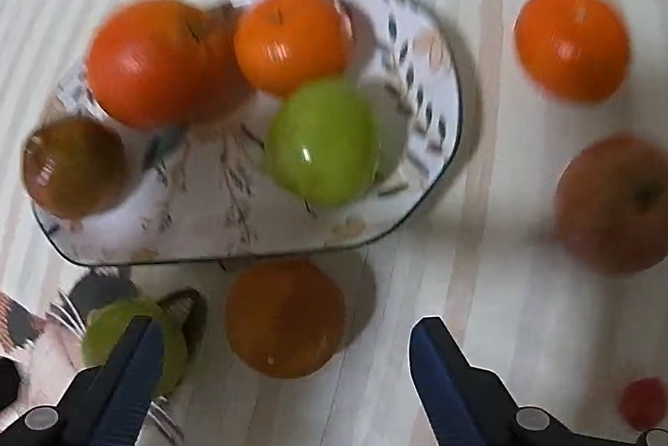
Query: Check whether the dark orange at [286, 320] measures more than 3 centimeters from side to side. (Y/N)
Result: Y
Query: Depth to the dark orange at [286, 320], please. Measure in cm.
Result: 19.3 centimeters
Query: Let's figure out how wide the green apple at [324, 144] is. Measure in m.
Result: 0.051 meters
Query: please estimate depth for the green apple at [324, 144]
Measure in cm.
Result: 20.2 centimeters
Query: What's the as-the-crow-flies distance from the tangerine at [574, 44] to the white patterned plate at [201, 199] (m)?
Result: 0.215 meters
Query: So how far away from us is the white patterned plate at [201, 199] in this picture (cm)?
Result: 26.9 centimeters
